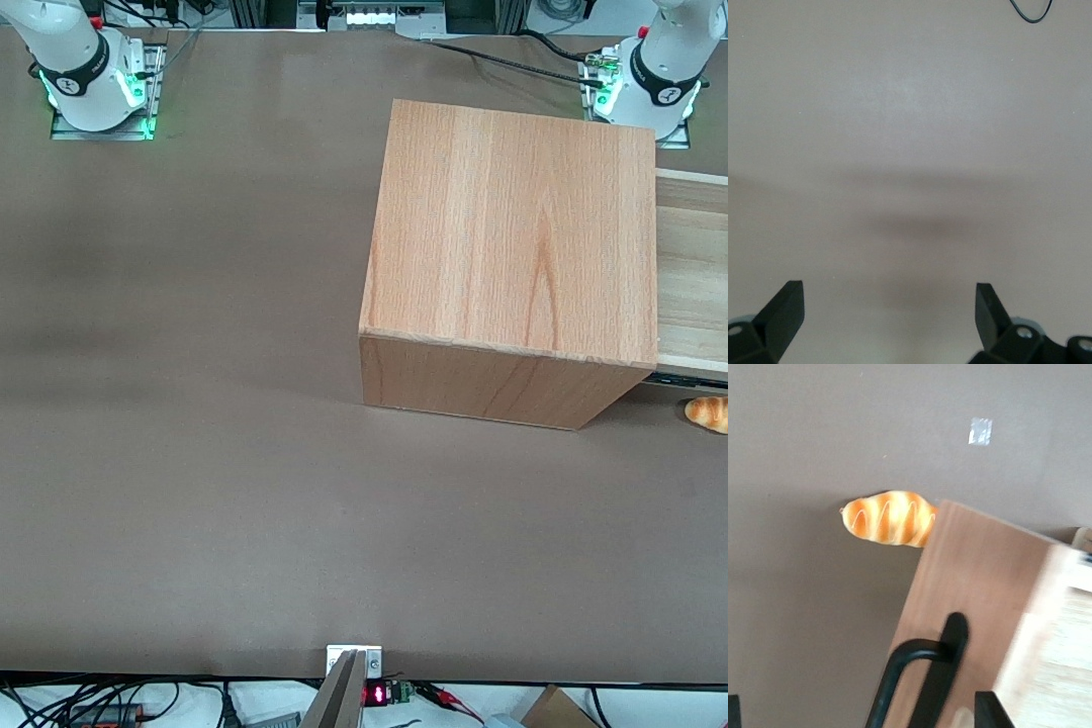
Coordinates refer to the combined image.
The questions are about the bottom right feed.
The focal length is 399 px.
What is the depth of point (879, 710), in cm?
22.8
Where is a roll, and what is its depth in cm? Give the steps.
Position in the image: (887, 519)
Opposite edges: (886, 545), (890, 491)
Size in pixels = sqrt((890 - 886)**2 + (545 - 491)**2) = 54 px
True size ~ 5.9 cm
Depth = focal length * true size / size in pixels = 399 * 5.9 / 54 = 43.6 cm
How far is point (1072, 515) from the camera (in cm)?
52.5
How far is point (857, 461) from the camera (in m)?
0.45
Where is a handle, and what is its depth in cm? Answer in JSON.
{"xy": [925, 720], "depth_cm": 22.4}
